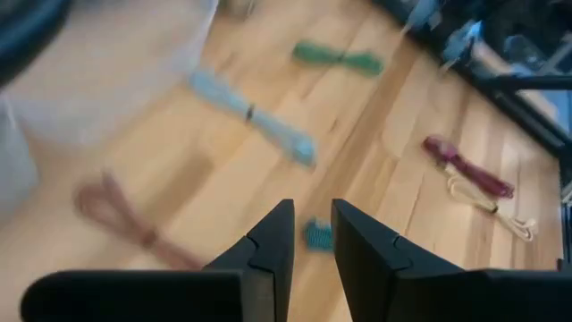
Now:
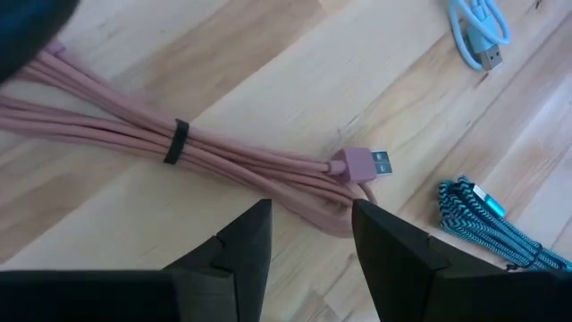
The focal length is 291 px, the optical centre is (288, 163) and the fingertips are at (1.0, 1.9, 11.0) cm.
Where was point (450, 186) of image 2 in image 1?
[309, 227]
